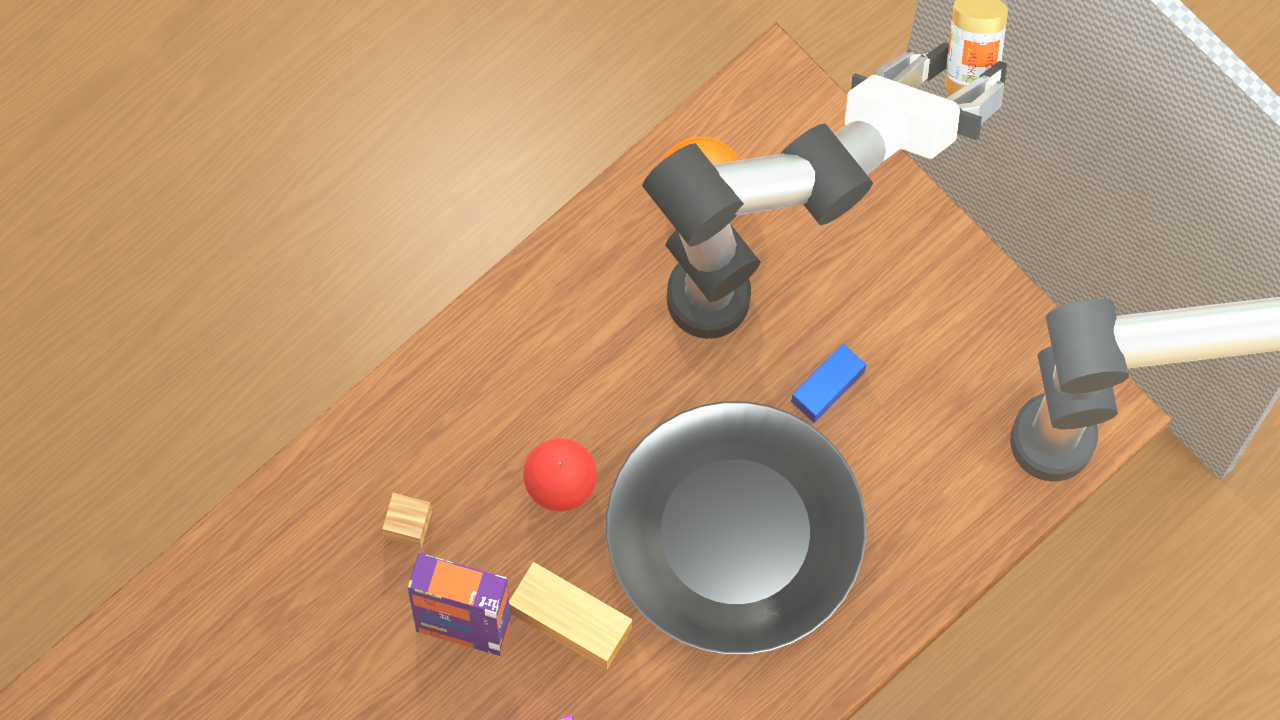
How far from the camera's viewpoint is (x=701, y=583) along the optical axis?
3447 mm

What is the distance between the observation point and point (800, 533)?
136.30 inches

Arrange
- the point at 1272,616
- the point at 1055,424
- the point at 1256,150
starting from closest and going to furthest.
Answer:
the point at 1055,424
the point at 1256,150
the point at 1272,616

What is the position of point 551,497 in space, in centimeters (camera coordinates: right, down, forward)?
(-8.1, 12.6, 342.0)

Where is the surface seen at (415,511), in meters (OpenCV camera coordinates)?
(-0.206, 0.139, 3.430)

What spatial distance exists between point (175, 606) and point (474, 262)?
1044 millimetres

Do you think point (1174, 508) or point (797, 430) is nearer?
point (797, 430)

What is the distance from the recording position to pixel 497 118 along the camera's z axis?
14.597 feet

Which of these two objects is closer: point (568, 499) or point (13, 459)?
point (568, 499)

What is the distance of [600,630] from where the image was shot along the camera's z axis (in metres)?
3.396

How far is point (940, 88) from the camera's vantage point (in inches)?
163.57

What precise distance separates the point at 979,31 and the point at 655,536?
55.0 cm

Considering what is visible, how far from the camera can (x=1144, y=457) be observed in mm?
4340

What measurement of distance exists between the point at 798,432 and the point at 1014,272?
0.869 feet

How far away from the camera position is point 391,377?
3.504m

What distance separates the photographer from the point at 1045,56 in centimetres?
383.2

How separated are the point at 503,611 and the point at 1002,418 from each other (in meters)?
0.520
